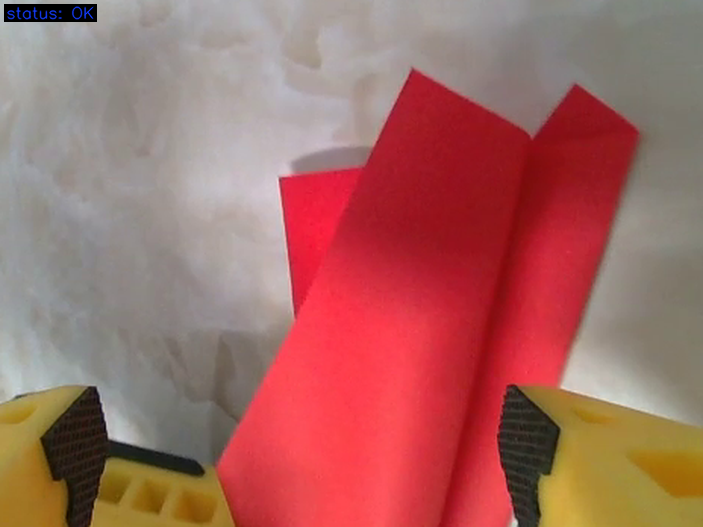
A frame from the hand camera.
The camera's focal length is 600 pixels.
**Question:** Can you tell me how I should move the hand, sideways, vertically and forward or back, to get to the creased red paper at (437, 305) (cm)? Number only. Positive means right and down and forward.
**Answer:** (+2.5, -0.4, +2.2)

